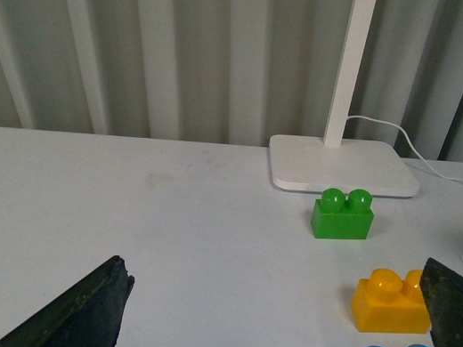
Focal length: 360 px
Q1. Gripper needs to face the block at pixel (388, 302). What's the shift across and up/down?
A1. Approximately 0.118 meters right and 0.155 meters down.

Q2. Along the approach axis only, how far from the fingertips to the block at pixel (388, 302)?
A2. 0.138 meters from the fingertips.

